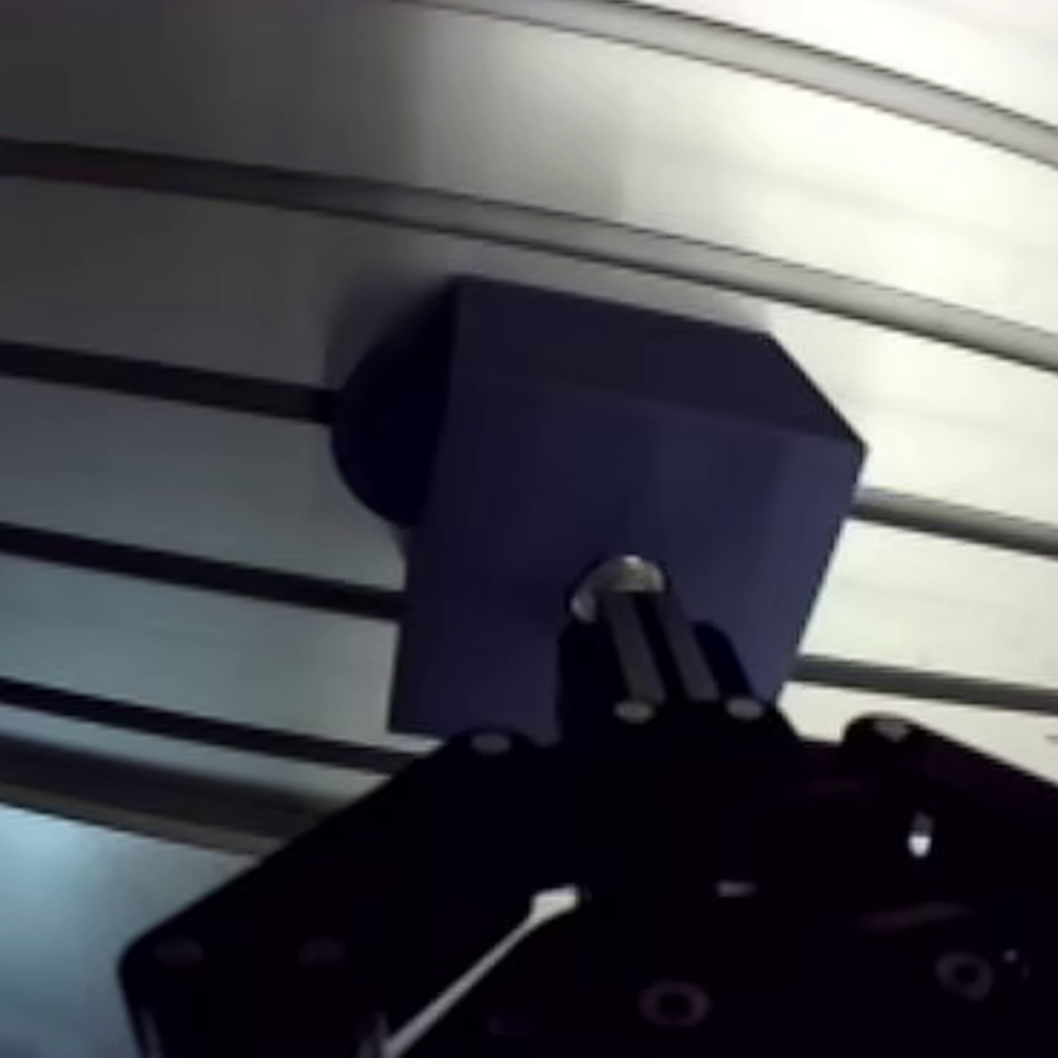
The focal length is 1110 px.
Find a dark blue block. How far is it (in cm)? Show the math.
Position in the image: (639, 441)
Edge pixels: (422, 503), (828, 549)
Span in the image = √((828 - 422)² + (549 - 503)²) = 409 px
True span ≈ 7.4 cm
Distance from the camera = focal length × true span / span in the image = 1110 × 7.4 / 409 = 20.1 cm
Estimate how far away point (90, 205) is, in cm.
23.6
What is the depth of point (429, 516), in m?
0.192
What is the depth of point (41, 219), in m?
0.238
